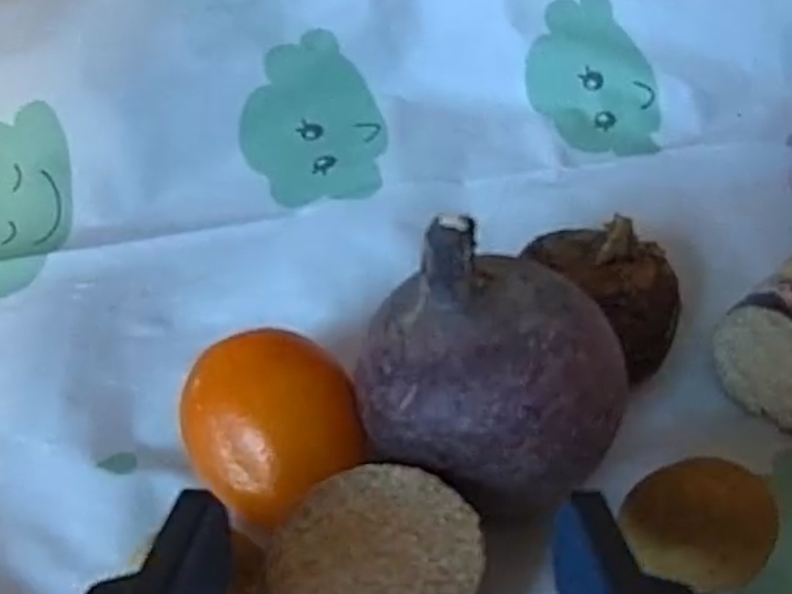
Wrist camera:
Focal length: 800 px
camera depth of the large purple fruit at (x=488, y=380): 0.129 m
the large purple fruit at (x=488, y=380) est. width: 0.048 m
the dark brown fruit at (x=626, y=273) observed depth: 0.173 m
